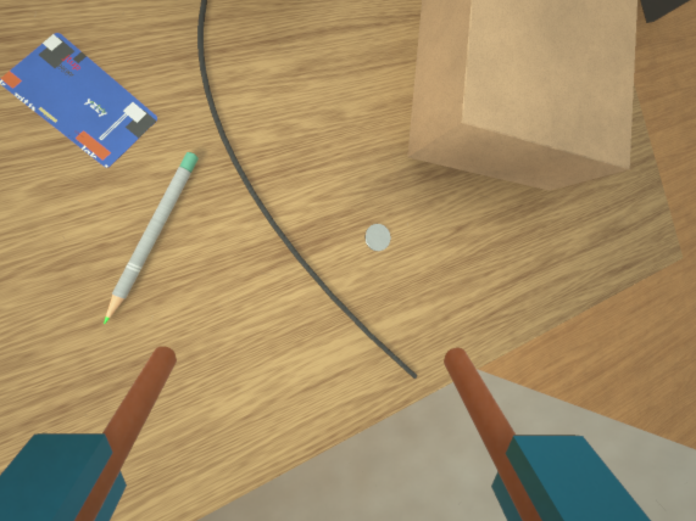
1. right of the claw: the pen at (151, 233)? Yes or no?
no
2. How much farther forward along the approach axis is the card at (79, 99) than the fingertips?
16.5 cm
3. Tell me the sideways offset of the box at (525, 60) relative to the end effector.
right by 16.5 cm
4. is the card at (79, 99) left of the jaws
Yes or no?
yes
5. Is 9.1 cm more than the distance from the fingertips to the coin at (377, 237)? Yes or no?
no
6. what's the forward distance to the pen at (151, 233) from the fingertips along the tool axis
12.3 cm
